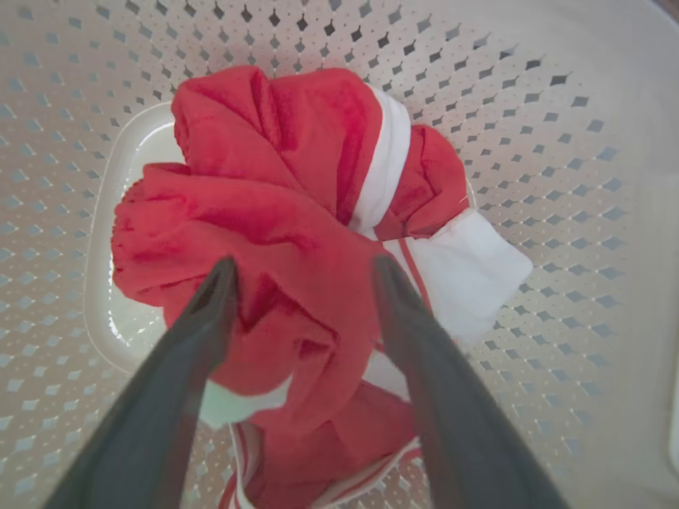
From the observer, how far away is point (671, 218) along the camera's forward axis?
0.459 ft

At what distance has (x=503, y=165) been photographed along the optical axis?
21.1 cm

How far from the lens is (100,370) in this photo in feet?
0.67

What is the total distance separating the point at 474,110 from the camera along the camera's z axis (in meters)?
0.20

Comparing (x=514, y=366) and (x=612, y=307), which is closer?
(x=612, y=307)

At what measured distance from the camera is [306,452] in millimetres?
158

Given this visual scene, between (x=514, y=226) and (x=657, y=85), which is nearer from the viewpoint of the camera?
(x=657, y=85)

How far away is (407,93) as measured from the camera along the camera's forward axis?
201 millimetres

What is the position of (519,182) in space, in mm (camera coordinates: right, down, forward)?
(103, -42, 206)

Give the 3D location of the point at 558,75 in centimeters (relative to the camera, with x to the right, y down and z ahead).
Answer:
(9.7, -7.9, 15.5)

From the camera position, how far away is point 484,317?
0.725ft

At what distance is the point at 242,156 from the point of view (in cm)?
15.4

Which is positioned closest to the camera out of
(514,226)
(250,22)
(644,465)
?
(644,465)

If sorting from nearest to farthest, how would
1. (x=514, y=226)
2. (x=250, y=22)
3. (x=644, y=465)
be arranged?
(x=644, y=465) → (x=250, y=22) → (x=514, y=226)

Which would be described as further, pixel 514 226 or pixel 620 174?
pixel 514 226

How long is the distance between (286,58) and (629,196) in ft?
0.59

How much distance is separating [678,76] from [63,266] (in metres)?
0.31

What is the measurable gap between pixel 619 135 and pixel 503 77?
5.6 centimetres

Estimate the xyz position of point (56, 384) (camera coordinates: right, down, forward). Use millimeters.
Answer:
(-152, 70, 173)

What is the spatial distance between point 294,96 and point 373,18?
0.06 m

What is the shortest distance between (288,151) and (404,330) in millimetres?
128

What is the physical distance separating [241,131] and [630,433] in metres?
0.20

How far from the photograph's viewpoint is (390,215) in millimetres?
224
